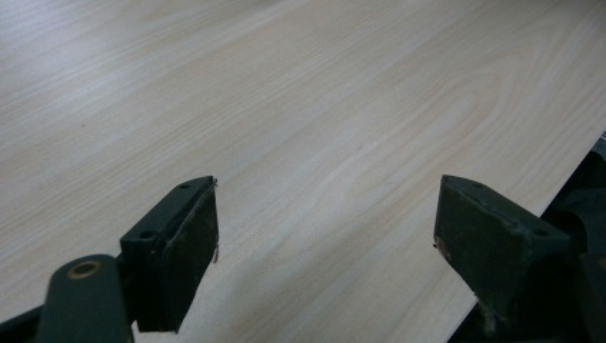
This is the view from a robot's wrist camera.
Is pixel (528, 320) or is pixel (27, 125) the farther one from the camera?
=> pixel (27, 125)
Give the depth of pixel (126, 93) relative to the camera. Answer in mm. Roughly is fine.
=> 170 millimetres
Please compute the straight-line distance between pixel (319, 173) and pixel (27, 125). Answer in mm. Roughly is fine.
=> 151 millimetres
What depth would a depth sensor at the camera report for pixel (576, 105) in mm? Roughly is fine.
=> 180 millimetres
What's the camera depth reading for pixel (319, 173) in mm? Roughly is fine.
=> 150 millimetres
